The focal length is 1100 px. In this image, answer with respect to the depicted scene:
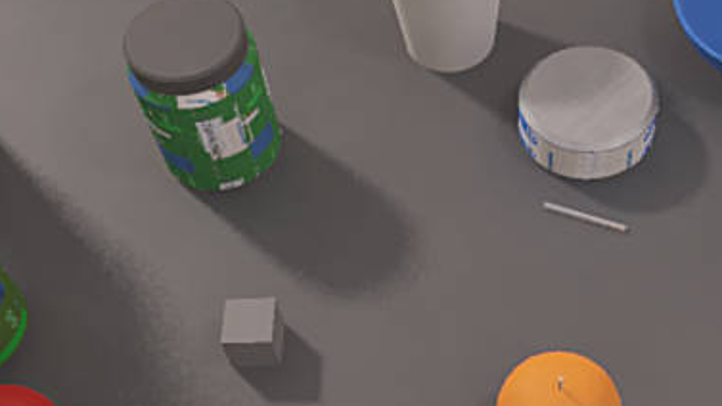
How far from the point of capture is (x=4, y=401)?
57.1cm

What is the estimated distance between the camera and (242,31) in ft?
2.111

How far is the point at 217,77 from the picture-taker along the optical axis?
63.3cm

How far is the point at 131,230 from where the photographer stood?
698 millimetres

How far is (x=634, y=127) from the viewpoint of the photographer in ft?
2.145
